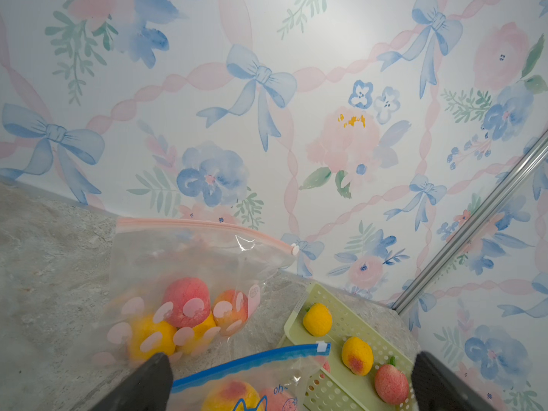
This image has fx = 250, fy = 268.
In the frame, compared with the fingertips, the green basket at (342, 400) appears lower.
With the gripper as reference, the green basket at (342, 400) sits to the right.
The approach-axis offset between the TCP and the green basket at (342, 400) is 16.2 centimetres.
